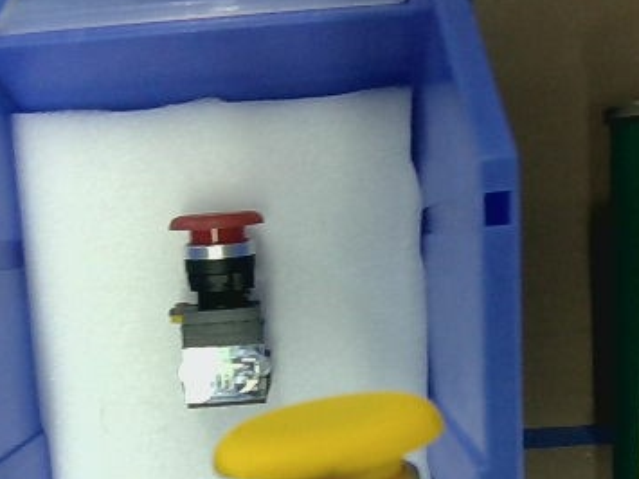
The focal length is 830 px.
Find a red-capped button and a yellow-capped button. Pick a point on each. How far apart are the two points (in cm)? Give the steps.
Red-capped button: pixel (224, 227), depth ≈ 32.5 cm
Yellow-capped button: pixel (326, 452), depth ≈ 14.9 cm
Difference in the image plane ≈ 7.4 cm
Depth difference = 32.5 − 14.9 = 17.6 cm
Straight-line distance = √(difference in the image plane² + depth difference²) = √(7.4² + 17.6²) = 19.1 cm
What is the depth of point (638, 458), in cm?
33.7
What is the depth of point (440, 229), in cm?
32.6
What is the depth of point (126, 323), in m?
0.365
